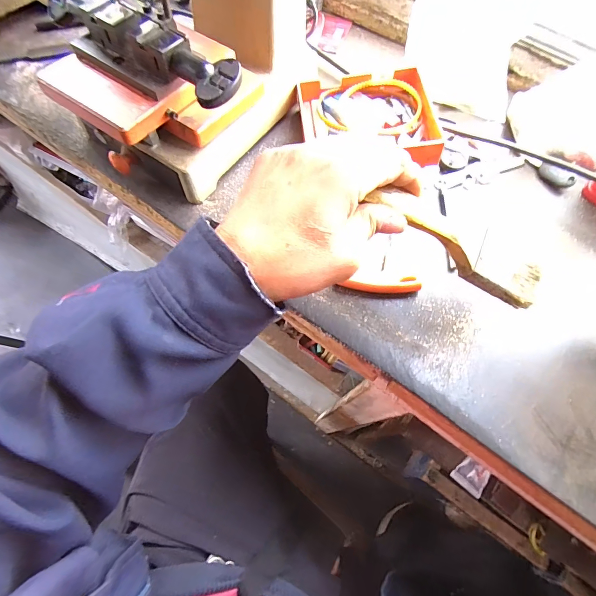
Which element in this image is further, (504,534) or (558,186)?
(504,534)

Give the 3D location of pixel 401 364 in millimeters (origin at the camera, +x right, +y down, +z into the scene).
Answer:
(84, 54, 291)

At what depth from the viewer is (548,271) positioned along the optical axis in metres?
0.343

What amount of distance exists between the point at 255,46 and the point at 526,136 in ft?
0.990

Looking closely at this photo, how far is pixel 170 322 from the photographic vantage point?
194mm

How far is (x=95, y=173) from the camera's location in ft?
1.263

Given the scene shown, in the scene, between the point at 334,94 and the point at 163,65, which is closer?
the point at 163,65

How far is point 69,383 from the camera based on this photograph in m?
0.186

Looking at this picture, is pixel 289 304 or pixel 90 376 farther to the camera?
pixel 289 304

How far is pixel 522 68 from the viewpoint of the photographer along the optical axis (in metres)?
0.415

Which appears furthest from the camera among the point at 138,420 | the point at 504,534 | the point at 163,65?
the point at 504,534

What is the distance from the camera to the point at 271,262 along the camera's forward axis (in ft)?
0.636

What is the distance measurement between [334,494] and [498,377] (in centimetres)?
81.0

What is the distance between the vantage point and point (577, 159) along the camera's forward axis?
369mm

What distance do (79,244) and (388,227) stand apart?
127.8 cm

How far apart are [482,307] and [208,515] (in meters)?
0.394

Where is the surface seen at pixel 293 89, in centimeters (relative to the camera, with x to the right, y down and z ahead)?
(-0.5, -22.7, 38.9)

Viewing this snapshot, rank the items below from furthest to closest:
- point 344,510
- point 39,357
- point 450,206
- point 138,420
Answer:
point 344,510 > point 450,206 > point 138,420 > point 39,357

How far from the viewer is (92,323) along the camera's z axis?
0.616 feet

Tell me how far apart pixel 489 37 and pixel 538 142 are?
13.1 cm

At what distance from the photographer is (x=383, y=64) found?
0.429 m

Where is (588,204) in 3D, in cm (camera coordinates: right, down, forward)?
(30.4, -9.8, 37.5)
